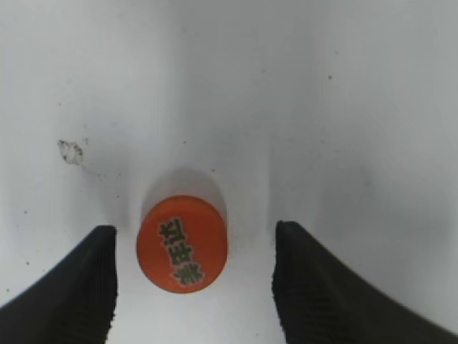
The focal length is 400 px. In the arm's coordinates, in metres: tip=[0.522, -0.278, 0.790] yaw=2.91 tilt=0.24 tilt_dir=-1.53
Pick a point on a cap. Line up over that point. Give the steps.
Cap: at (181, 244)
Where the gripper would land: (196, 255)
Error right in the image ≈ -0.004 m
Error up in the image ≈ 0.005 m
Image right, in the arm's axes = (cos(yaw), sin(yaw)) = (cos(2.91), sin(2.91)) = (-0.973, 0.230)
Image up, in the arm's axes = (-sin(yaw), cos(yaw)) = (-0.230, -0.973)
Move = error right × image right + error up × image up = -0.004 × (-0.973, 0.230) + 0.005 × (-0.230, -0.973) = (0.003, -0.006) m
New position = tip + move = (0.522, -0.278) + (0.003, -0.006) = (0.525, -0.284) m
Distance to move = √(0.003² + (-0.006)²) = 0.007 m
Lined up before the move (within 0.02 m)? 0.007 < 0.02, so yes
